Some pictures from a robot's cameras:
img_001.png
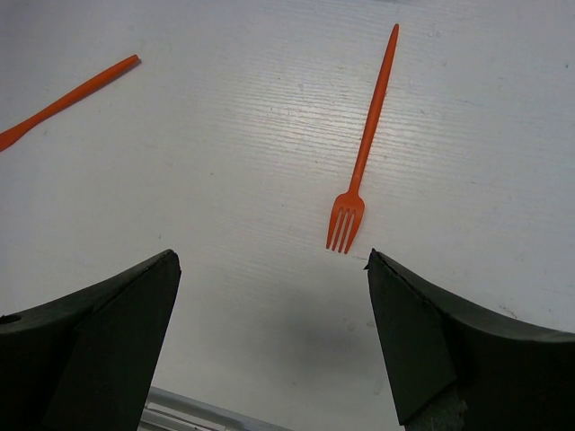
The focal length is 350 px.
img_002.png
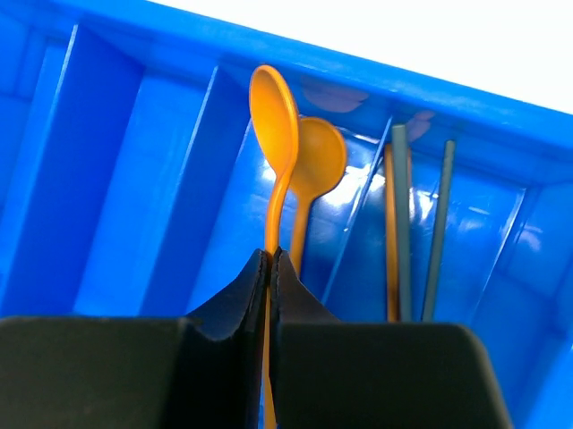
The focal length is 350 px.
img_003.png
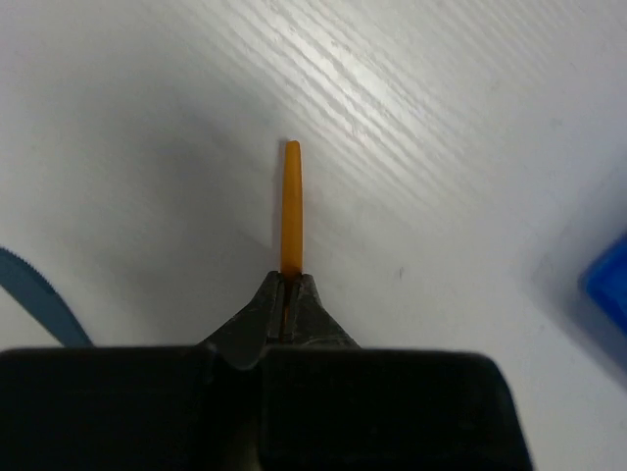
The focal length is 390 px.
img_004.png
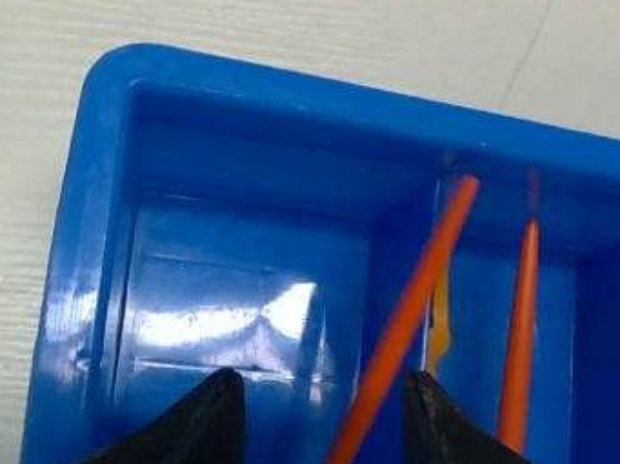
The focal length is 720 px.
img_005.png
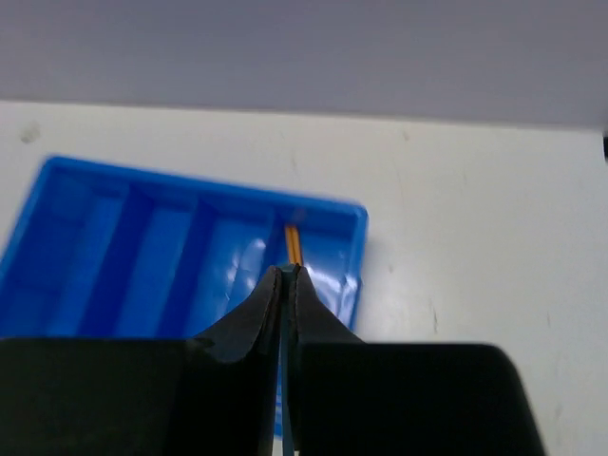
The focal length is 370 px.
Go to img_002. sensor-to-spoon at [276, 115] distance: 13.9 cm
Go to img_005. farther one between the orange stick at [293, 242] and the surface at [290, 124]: The surface at [290, 124]
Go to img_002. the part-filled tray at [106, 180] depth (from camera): 23.3 cm
